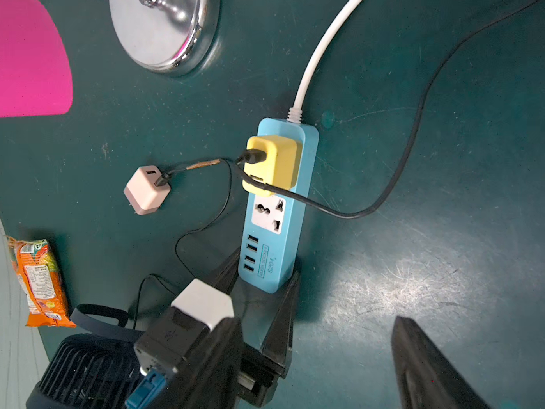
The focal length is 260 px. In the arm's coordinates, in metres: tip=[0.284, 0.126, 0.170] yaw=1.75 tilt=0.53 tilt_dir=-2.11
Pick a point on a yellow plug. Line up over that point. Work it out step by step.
Yellow plug: pixel (275, 171)
Going straight down, the gripper lands at: (380, 223)
Gap right in the image ≈ -0.071 m
Gap up in the image ≈ 0.047 m
Image right, in the arm's axes = (cos(yaw), sin(yaw)) = (cos(1.75), sin(1.75)) = (-0.178, 0.984)
Image up, in the arm's axes = (-sin(yaw), cos(yaw)) = (-0.984, -0.178)
Move = gap right · image right + gap up · image up = -0.071 · (-0.178, 0.984) + 0.047 · (-0.984, -0.178) = (-0.034, -0.078) m
Goal = tip + move = (0.284, 0.126) + (-0.034, -0.078) = (0.250, 0.048) m
Length of the move = √((-0.034)² + (-0.078)²) = 0.085 m
Lined up to begin with (within 0.02 m)? 0.085 ≥ 0.02, so no
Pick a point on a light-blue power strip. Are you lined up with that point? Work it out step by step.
Light-blue power strip: pixel (267, 249)
Going straight down, the gripper lands at: (380, 223)
Gap right in the image ≈ -0.101 m
Gap up in the image ≈ -0.028 m
Image right, in the arm's axes = (cos(yaw), sin(yaw)) = (cos(1.75), sin(1.75)) = (-0.178, 0.984)
Image up, in the arm's axes = (-sin(yaw), cos(yaw)) = (-0.984, -0.178)
Move = gap right · image right + gap up · image up = -0.101 · (-0.178, 0.984) + (-0.028) · (-0.984, -0.178) = (0.046, -0.094) m
Goal = tip + move = (0.284, 0.126) + (0.046, -0.094) = (0.330, 0.032) m
Length of the move = √(0.046² + (-0.094)²) = 0.105 m
Lined up (within 0.02 m)? 0.105 ≥ 0.02, so no
